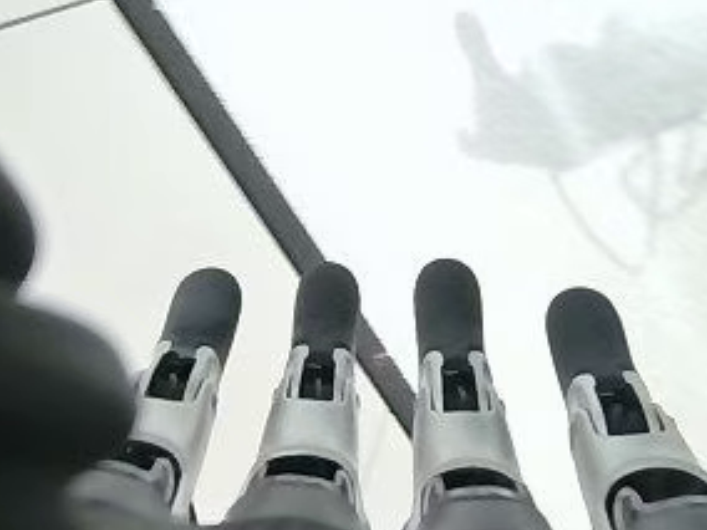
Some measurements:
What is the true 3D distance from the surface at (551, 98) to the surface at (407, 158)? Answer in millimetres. 113
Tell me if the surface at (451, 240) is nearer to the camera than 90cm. yes
